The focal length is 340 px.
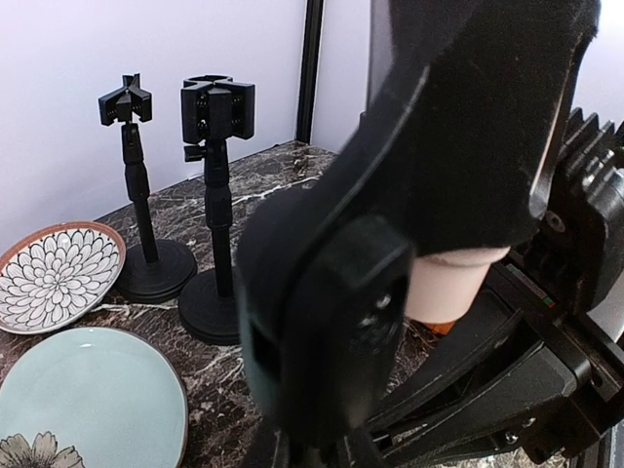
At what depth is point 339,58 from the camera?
747 millimetres

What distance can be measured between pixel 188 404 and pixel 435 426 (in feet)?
0.766

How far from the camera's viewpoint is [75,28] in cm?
33.9

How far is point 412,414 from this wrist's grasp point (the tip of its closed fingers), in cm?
4.4

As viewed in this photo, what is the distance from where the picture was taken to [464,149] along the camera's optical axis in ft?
0.148

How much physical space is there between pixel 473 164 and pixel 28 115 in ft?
1.754

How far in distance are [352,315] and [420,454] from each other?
9.1 centimetres

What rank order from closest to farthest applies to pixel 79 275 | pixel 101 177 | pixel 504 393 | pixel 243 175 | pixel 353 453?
pixel 353 453 < pixel 504 393 < pixel 79 275 < pixel 101 177 < pixel 243 175

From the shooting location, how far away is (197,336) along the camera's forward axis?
0.317 m

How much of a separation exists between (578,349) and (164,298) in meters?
0.371

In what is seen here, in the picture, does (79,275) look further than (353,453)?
Yes

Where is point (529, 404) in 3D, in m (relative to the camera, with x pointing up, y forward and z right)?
(-0.057, 0.085, 0.076)

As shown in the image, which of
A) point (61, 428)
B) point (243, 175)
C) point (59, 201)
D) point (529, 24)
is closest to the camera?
point (529, 24)

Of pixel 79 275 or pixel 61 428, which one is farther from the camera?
pixel 79 275

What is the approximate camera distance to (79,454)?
18.9cm

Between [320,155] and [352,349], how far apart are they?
0.738m

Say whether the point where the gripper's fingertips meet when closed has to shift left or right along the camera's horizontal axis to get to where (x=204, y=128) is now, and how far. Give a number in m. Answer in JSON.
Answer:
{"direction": "left", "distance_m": 0.072}

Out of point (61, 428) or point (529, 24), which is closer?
point (529, 24)

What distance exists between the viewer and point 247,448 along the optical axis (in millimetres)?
64

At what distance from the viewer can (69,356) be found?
0.849ft

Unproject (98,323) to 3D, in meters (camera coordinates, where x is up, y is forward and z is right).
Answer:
(-0.098, 0.315, -0.228)

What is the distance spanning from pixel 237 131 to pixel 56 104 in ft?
1.183

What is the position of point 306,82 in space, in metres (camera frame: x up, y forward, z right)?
(0.393, 0.801, 0.007)

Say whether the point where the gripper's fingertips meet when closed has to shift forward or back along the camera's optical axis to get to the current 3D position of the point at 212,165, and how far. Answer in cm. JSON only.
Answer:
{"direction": "forward", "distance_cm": 16.5}

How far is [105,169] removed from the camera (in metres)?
0.486

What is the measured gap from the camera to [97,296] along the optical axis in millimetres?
327

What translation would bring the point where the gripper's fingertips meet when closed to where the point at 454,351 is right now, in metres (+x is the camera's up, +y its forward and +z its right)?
(0.011, 0.018, 0.054)
